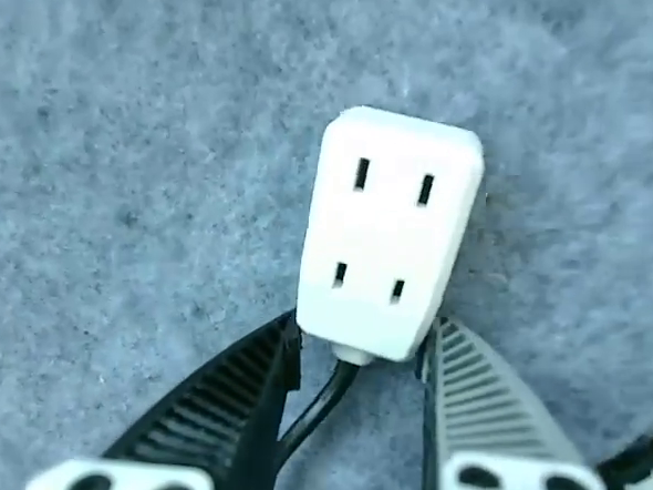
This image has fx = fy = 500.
the white outlet block at x=389, y=230/the spot at pixel x=172, y=475 farther from lens: The white outlet block at x=389, y=230
farther target (the spot at pixel x=190, y=305, the spot at pixel x=350, y=102): The spot at pixel x=190, y=305
the spot at pixel x=476, y=422 camera range: 0.086 meters
